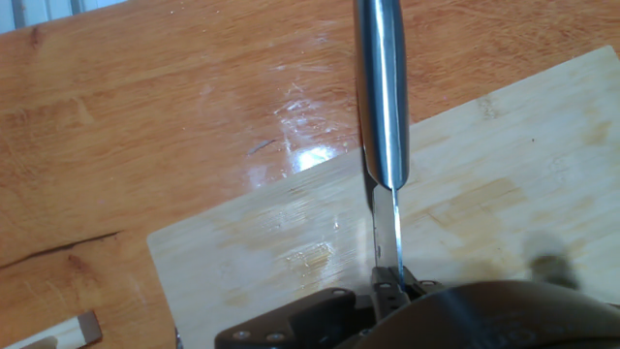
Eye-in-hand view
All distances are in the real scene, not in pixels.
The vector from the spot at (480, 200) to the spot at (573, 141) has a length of 7cm.
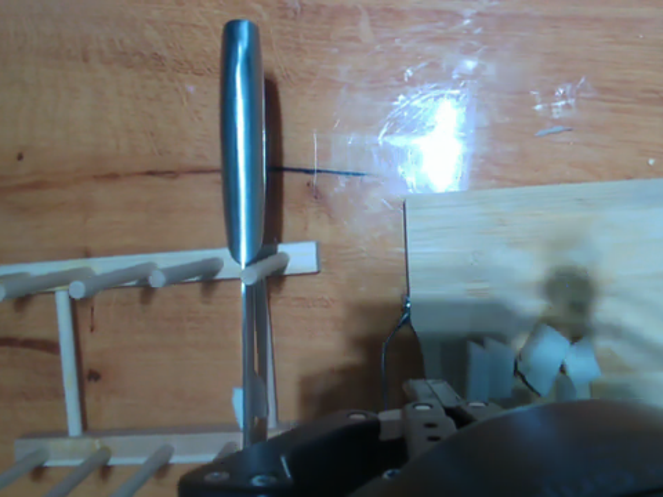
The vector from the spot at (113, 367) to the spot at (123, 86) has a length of 19cm.
